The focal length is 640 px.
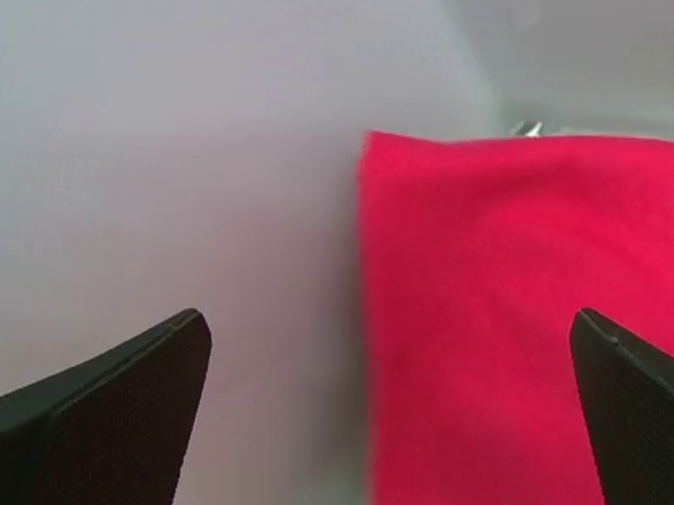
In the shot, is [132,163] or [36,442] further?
[132,163]

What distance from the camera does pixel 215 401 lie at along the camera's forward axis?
0.235 meters

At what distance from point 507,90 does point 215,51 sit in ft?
0.680

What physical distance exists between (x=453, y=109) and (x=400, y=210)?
7.2 centimetres

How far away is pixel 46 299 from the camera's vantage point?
17.5 centimetres

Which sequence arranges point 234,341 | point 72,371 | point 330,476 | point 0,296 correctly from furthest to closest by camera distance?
point 330,476
point 234,341
point 0,296
point 72,371

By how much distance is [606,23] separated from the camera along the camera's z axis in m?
0.260

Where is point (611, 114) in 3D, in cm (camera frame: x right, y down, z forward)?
(15.0, -7.6, 33.2)

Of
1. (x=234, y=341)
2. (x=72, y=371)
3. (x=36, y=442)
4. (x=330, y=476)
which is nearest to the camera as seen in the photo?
(x=36, y=442)

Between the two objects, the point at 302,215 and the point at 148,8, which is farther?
the point at 302,215

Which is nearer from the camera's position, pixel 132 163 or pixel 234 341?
pixel 132 163

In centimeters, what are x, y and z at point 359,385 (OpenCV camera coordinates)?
(1.2, 6.5, 31.4)

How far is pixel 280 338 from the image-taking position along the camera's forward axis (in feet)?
0.845

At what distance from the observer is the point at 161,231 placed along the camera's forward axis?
200mm

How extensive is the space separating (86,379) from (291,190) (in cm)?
14.4

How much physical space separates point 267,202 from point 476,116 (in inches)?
6.81

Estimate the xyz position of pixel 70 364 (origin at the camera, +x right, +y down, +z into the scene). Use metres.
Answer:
(-0.073, 0.031, 0.185)

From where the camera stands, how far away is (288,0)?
21.9 centimetres

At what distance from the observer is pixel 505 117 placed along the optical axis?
0.380 m

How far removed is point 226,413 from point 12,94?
0.133 metres

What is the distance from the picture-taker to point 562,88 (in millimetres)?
327

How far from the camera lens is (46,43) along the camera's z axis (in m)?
0.159

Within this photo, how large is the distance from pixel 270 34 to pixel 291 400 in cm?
14.7
